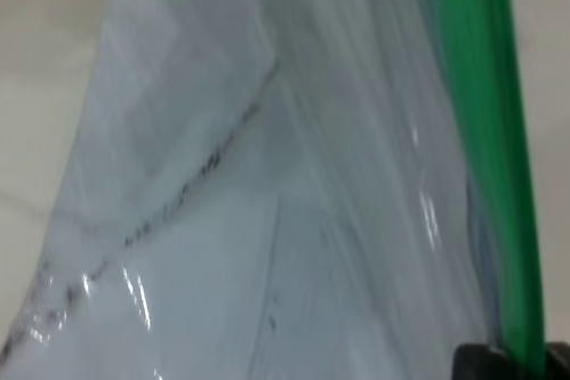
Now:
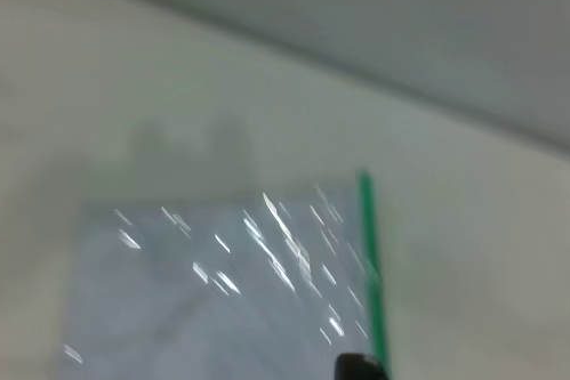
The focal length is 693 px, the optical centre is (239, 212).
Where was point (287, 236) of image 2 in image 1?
out of view
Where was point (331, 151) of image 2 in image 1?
out of view
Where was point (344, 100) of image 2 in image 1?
out of view
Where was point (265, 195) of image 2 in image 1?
out of view
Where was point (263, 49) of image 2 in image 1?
out of view
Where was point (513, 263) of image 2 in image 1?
out of view
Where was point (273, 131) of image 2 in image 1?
out of view
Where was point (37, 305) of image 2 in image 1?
out of view
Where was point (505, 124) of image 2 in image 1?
out of view
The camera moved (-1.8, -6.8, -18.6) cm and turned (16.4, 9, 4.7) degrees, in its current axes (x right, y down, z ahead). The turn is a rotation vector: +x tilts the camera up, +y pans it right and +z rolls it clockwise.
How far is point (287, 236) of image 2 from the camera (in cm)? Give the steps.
In image 1: out of view, so can't triangulate
Depth ≈ 52.2 cm
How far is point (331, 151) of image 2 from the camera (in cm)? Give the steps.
In image 1: out of view, so can't triangulate
Depth ≈ 55.7 cm
